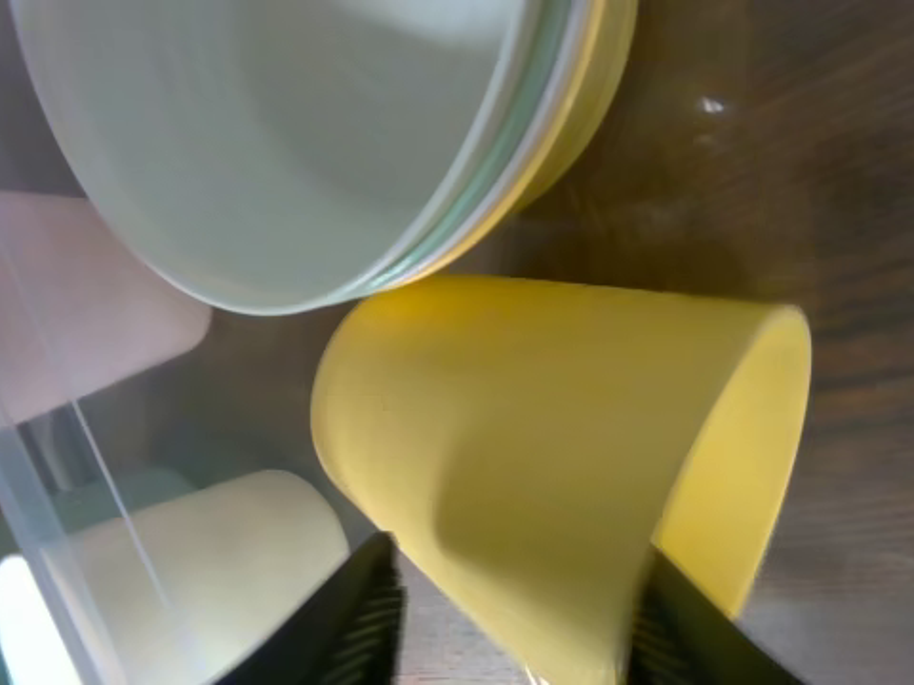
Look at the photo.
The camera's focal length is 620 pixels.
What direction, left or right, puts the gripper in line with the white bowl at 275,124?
left

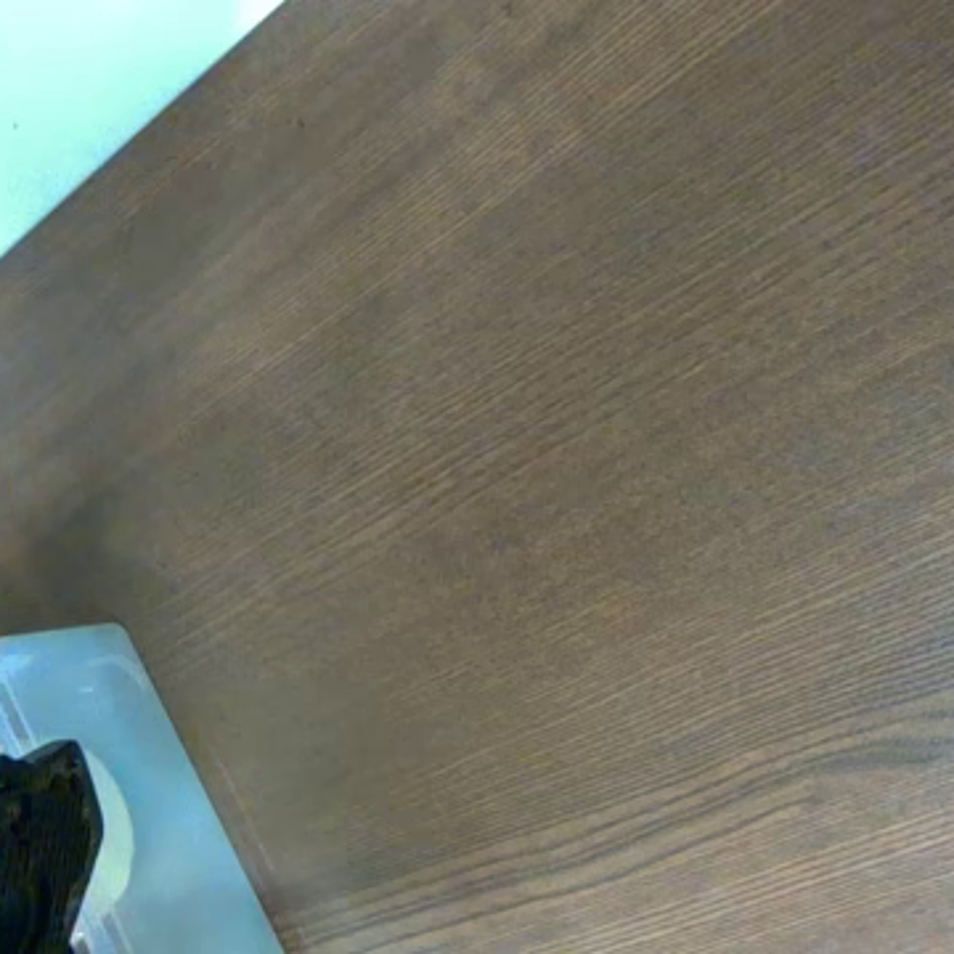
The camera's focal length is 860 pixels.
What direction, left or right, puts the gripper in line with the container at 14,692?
left

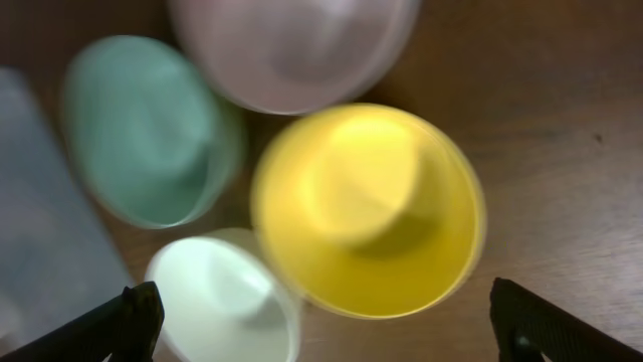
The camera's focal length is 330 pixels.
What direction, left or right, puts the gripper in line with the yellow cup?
right

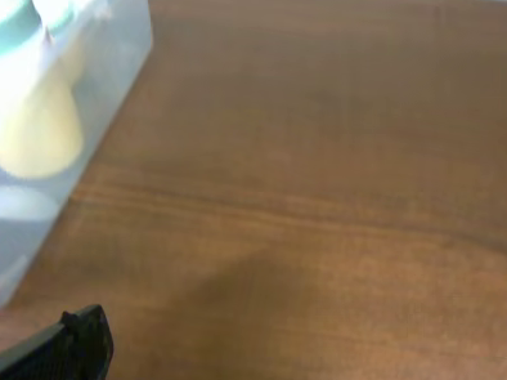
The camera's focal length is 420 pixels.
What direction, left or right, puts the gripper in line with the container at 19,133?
left

